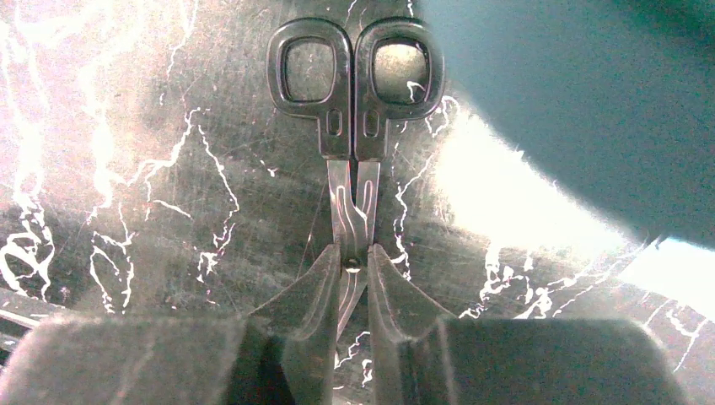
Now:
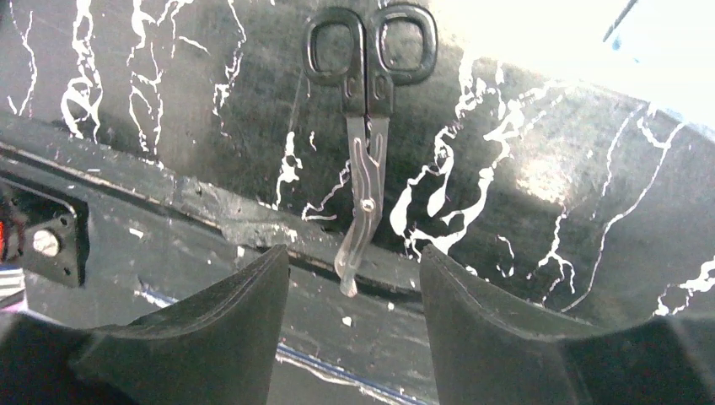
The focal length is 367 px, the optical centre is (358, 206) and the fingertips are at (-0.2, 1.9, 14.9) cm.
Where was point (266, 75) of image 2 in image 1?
[263, 247]
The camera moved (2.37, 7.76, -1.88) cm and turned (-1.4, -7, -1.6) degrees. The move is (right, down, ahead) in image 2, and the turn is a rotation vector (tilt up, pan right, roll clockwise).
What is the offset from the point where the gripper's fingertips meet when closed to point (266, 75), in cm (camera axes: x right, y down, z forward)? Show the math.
Match in image 1: (263, 247)
Lens distortion: small
With the camera's turn undone = (263, 247) rotated by (1.4, 7, 1.6) degrees = (309, 235)
Shift in y = 235 - 75 = 160 px
Pixels from centre = 235 - 206 = 29 px
Depth = (focal length · move down - pixels from centre · move ahead) / shift = (367 · 7.76 - 29 · (-1.88)) / 160 = (2847.92 - (-54.52)) / 160 = 2902.44 / 160 = 18.1 cm
Right of the camera = (x - centre x) · depth / focal length = (266 - 358) · 18.1 / 367 = -4.5 cm
Down from the camera = (y - centre y) · depth / focal length = (75 - 206) · 18.1 / 367 = -6.5 cm
From the fingertips = (right, down, depth) - fingertips = (-4.5, -6.5, 18.1) - (-0.2, 1.9, 14.9) = (-4.3, -8.4, 3.2) cm
If I closed now, would that point be between the fingertips? no
